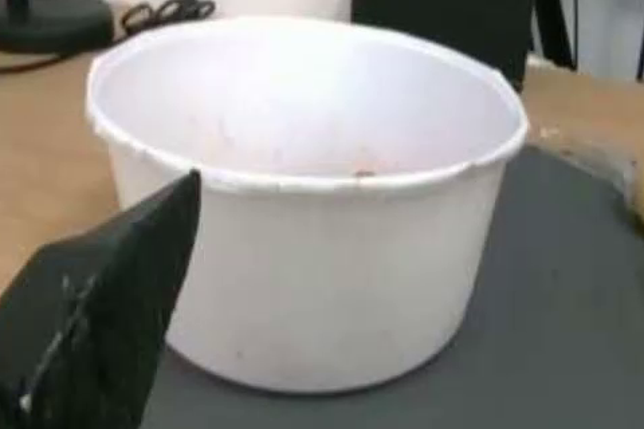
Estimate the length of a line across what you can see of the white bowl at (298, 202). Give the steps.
Actual span ≈ 21.6 cm
Endpoints: (283, 391), (314, 21)
Span in pixels = √((314 - 283)² + (391 - 21)²) = 371 px
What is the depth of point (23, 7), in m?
0.69
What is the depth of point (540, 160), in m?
0.56
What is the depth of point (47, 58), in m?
0.65
